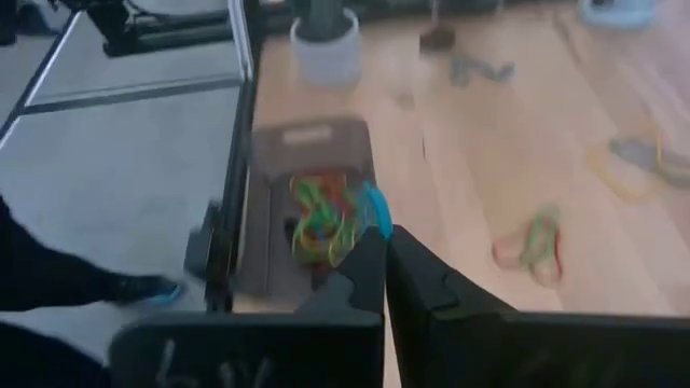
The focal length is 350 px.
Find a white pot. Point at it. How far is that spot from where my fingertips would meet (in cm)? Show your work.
Where the fingertips would meet: pixel (377, 252), depth ≈ 10.9 cm
White pot: pixel (329, 58), depth ≈ 48.1 cm
Ahead = object depth − fingertip depth = 48.1 − 10.9 = 37.2 cm
Right of the fingertips ≈ -3.0 cm
Down from the fingertips ≈ -20.3 cm
Distance = √(ahead² + right² + down²) = √(37.2² + (-3.0)² + (-20.3)²) = 42.5 cm
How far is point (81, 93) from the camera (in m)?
1.793
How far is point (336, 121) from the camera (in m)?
0.387
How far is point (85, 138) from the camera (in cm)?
161.1
